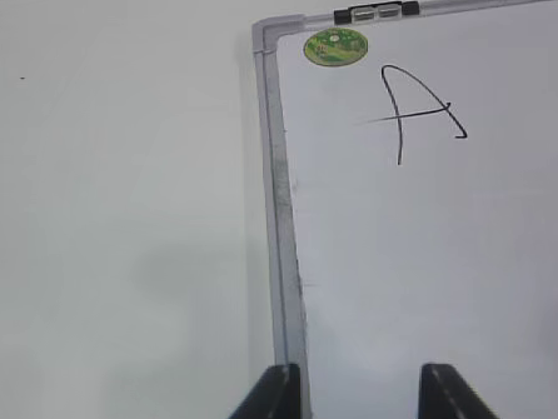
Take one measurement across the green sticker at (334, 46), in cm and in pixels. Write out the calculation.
Real span: about 5.5 cm
Endpoints: (304, 46), (367, 46)
Apparent span = 367 - 304 = 63 px
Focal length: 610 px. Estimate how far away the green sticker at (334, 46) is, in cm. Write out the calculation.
Depth = focal length * real span / apparent span = 610 * 5.5 / 63 = 53.3 cm
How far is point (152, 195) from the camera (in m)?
0.442
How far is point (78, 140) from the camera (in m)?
0.482
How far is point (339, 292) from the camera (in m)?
0.382
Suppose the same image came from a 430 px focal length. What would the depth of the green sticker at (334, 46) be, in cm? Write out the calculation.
Depth = focal length * real span / apparent span = 430 * 5.5 / 63 = 37.5 cm
